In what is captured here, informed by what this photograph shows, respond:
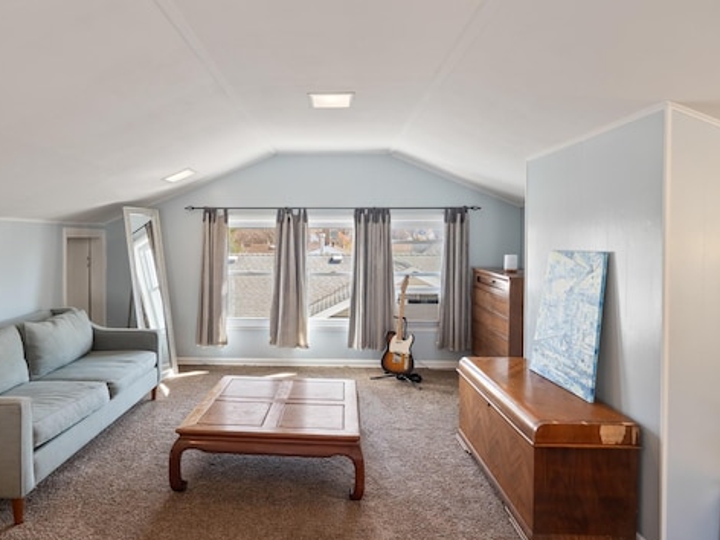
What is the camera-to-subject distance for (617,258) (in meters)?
2.56

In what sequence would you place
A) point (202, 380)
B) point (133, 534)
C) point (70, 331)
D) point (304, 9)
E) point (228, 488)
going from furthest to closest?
point (202, 380)
point (70, 331)
point (228, 488)
point (133, 534)
point (304, 9)

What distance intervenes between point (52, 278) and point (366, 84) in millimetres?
3442

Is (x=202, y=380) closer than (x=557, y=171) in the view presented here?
No

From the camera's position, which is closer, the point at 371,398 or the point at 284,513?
the point at 284,513

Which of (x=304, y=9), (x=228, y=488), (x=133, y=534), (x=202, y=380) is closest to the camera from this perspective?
(x=304, y=9)

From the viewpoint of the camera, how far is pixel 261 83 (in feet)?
9.30

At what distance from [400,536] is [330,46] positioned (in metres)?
2.36

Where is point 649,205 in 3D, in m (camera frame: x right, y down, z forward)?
(1.27, -0.29, 2.31)

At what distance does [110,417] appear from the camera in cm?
336

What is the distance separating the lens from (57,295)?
14.7 ft

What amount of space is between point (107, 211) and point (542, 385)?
4.26 meters

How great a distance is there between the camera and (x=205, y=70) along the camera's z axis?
2519mm

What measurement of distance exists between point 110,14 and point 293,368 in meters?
4.24

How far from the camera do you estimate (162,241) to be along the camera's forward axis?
5391 mm

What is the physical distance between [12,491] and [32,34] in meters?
2.14

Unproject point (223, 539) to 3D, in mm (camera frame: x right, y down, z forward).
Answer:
(-654, 1276, 2372)

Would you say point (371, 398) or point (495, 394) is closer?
point (495, 394)

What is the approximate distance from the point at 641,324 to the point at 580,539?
1.03 metres

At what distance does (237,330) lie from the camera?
5.54 metres

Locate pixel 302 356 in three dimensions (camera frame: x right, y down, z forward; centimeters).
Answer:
(-65, 96, 559)

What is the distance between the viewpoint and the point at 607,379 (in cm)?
262

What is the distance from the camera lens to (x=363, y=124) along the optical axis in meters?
3.98
